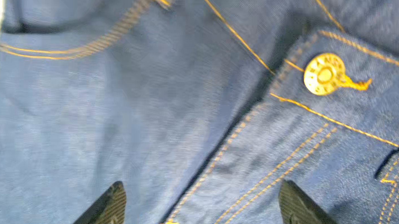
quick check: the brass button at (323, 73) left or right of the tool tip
Right.

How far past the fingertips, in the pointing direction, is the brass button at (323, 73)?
0.035 m from the fingertips.

